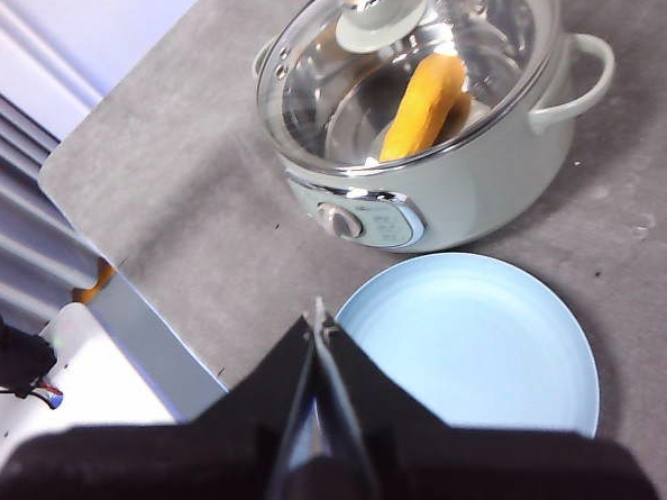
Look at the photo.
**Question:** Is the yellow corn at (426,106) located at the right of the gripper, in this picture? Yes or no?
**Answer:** Yes.

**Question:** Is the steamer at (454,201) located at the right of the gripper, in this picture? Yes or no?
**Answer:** Yes.

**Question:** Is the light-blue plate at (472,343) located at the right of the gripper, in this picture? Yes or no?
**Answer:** Yes.

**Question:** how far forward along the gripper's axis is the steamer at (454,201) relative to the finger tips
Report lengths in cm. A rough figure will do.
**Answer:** Roughly 23 centimeters.

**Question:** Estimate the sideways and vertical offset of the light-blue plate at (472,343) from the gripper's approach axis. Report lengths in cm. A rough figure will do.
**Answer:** Right by 12 centimeters / down by 15 centimeters.

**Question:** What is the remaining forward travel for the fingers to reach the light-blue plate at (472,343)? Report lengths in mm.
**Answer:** Roughly 212 millimeters.

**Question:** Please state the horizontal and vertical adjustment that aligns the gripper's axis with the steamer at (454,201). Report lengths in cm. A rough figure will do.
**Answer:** Right by 10 centimeters / down by 4 centimeters.

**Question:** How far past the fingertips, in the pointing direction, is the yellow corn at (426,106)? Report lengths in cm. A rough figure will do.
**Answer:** Roughly 31 centimeters.

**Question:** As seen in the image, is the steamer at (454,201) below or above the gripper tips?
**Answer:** Above.

